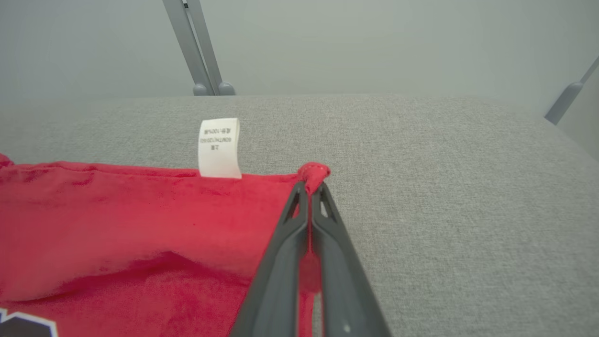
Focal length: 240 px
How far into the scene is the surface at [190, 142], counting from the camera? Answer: 24 cm
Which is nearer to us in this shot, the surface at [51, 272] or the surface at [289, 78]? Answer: the surface at [51, 272]
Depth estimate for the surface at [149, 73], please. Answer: 61 cm
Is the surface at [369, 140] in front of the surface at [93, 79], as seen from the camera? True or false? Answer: true
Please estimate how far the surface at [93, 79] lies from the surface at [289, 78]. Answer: 53 cm
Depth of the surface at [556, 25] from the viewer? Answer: 49 cm
